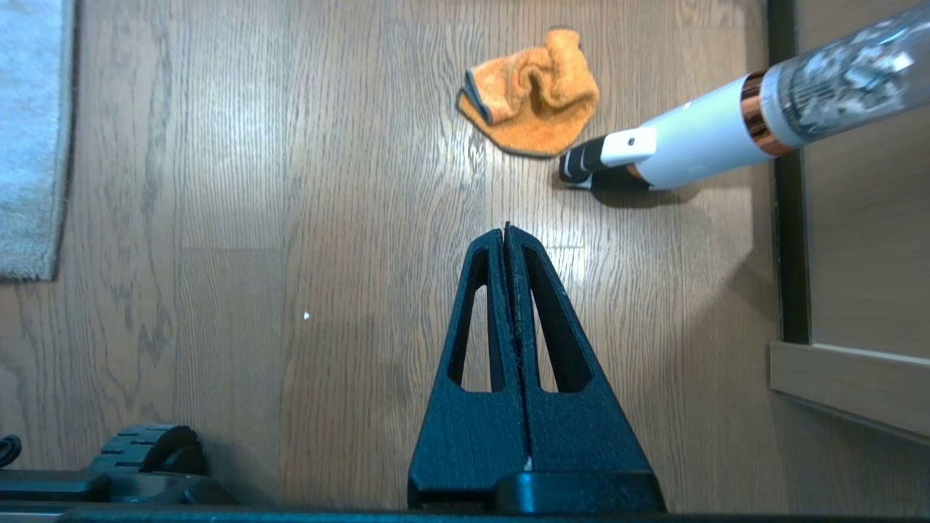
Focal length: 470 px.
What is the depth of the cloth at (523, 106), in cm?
56.0
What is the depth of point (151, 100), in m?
0.596
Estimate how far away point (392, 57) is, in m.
0.609
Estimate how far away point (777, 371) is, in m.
0.571
